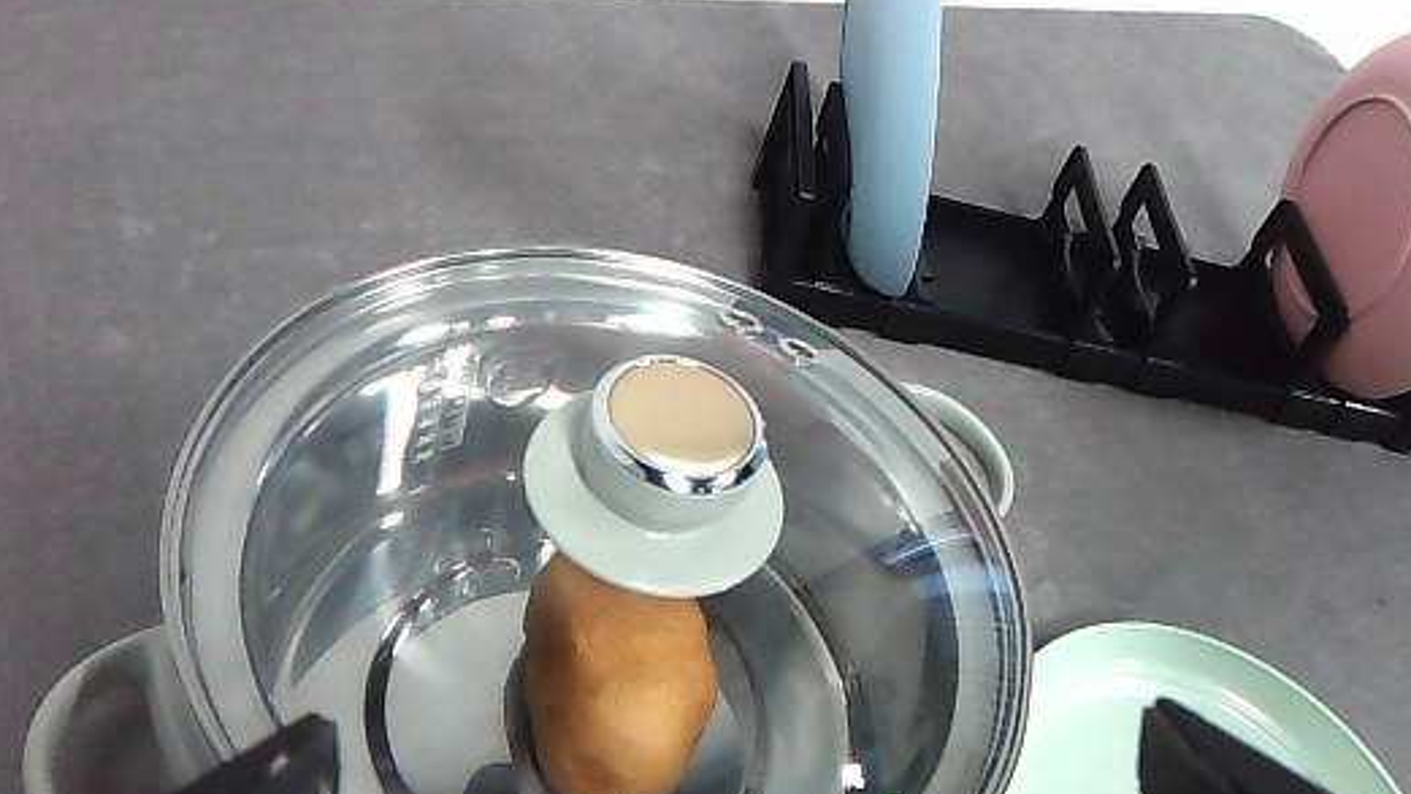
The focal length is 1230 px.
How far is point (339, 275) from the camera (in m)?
0.588
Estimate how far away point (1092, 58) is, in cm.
96.8
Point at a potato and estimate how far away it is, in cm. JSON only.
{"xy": [618, 659], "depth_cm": 37.0}
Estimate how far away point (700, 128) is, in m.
0.753
